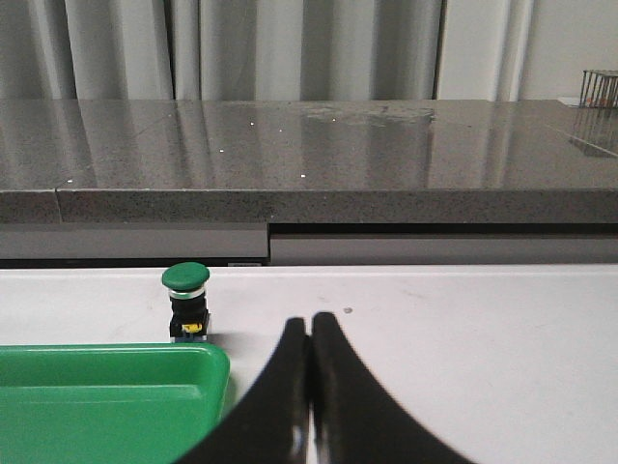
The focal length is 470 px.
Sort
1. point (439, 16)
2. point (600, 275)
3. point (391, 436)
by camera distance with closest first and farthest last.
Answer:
point (391, 436) → point (600, 275) → point (439, 16)

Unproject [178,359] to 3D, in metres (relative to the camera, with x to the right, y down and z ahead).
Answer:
(-0.103, 0.111, 0.383)

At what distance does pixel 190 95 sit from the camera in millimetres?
1073

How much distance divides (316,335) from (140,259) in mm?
510

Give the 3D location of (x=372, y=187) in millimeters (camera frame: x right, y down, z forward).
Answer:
(74, -38, 533)

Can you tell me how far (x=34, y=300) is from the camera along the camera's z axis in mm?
498

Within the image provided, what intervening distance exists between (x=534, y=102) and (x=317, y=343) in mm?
1114

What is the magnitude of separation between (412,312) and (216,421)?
23.6 cm

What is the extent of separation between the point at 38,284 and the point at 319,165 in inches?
13.79

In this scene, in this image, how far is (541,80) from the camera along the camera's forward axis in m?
1.072

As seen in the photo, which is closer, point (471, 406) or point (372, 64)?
point (471, 406)

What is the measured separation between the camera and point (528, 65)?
3.469ft

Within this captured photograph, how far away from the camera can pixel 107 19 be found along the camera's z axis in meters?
1.046

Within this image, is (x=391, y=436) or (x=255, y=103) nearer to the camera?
(x=391, y=436)

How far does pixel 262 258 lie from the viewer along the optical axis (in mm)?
572

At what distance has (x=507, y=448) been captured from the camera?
0.332 meters

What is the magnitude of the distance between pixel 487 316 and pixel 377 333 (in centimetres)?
11.6

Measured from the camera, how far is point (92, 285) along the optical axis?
524 mm

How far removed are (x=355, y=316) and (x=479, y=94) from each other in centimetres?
80.1

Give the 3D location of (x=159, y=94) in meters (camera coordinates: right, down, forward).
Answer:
(-0.327, -0.283, 1.068)

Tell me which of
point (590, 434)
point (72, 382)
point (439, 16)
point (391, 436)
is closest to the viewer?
point (391, 436)

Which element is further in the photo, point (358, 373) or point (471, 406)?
point (471, 406)

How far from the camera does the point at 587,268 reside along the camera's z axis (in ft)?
1.866
